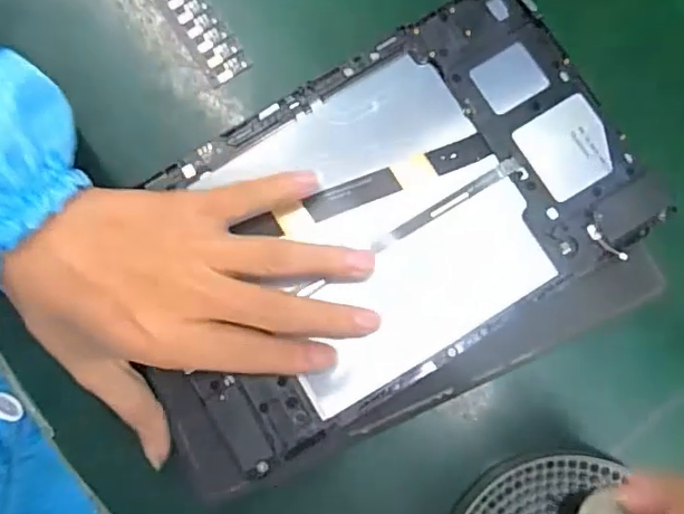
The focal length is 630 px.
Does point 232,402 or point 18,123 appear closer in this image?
point 18,123

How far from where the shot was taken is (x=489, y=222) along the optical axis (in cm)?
59.3

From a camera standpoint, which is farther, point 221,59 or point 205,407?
point 221,59

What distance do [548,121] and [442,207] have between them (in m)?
0.068

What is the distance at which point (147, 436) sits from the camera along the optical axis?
287 millimetres

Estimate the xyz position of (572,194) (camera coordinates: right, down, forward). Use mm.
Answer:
(111, -30, 301)

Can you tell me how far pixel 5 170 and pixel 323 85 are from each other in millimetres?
149

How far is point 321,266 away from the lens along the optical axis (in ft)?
0.903

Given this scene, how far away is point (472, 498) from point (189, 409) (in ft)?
0.448

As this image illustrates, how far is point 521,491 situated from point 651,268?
12.0cm

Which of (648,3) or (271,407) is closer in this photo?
(271,407)

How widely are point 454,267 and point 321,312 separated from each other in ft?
1.134

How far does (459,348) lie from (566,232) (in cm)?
7.4

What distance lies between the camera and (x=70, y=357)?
26.8 cm

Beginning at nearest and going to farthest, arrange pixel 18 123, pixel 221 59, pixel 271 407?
1. pixel 18 123
2. pixel 271 407
3. pixel 221 59

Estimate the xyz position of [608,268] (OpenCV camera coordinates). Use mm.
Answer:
(125, 5, 296)

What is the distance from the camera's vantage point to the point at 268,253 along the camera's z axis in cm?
27.3

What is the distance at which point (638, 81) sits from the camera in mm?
333

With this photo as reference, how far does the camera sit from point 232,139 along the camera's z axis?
0.307 m

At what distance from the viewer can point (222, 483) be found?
0.959 feet

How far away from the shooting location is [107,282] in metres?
0.251

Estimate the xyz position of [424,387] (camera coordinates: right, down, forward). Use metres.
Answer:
(0.039, 0.061, 0.296)

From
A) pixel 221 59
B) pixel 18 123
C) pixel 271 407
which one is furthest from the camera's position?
pixel 221 59
